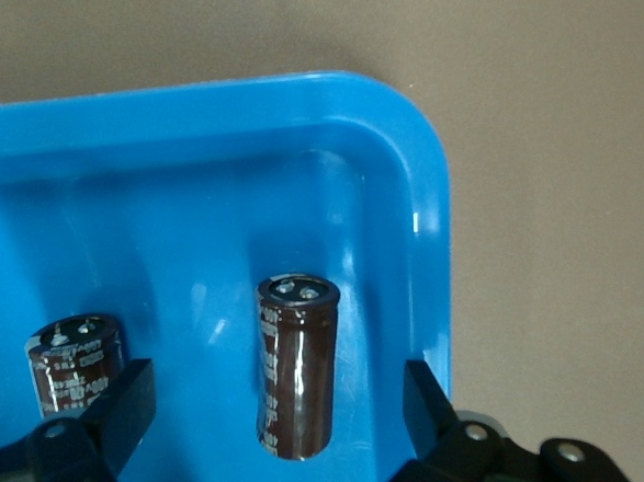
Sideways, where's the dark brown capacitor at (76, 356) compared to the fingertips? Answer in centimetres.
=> left: 7 cm
